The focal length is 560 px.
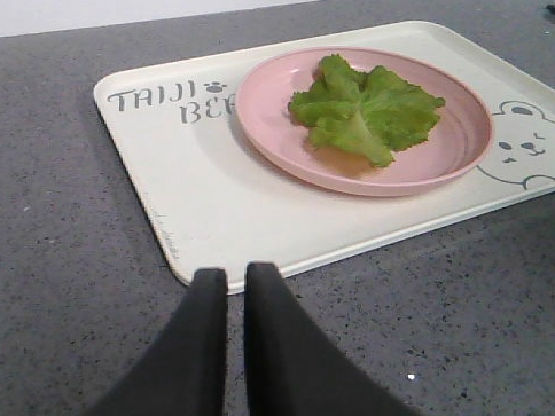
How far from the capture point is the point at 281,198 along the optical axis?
39.6 centimetres

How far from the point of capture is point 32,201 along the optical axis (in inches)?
14.81

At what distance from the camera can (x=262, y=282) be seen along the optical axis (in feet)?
0.349

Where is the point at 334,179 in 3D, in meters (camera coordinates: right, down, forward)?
(0.038, -0.019, 0.380)

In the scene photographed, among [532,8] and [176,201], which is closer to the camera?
[176,201]

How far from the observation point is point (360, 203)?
0.399 m

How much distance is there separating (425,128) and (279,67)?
13.9cm

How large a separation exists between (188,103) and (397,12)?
0.323 metres

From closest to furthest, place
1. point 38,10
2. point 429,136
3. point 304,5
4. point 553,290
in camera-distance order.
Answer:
point 553,290 < point 429,136 < point 38,10 < point 304,5

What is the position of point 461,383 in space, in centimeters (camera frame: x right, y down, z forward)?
(9.2, 8.8, 30.4)

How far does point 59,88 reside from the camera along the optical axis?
0.488 meters

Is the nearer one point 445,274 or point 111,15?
point 445,274

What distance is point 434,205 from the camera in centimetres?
40.3

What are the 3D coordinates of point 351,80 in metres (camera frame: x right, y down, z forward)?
(0.062, -0.107, 0.476)

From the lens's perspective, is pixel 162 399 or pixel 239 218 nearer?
pixel 162 399

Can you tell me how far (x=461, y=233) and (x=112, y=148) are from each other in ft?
0.848

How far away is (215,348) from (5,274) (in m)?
0.285

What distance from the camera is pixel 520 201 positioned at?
0.414m

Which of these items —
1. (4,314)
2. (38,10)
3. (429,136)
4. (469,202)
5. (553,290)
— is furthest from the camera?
(38,10)

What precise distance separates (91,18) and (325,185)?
358 millimetres

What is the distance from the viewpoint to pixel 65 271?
0.333 m

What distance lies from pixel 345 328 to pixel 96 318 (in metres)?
0.137

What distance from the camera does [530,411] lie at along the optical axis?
0.972 ft
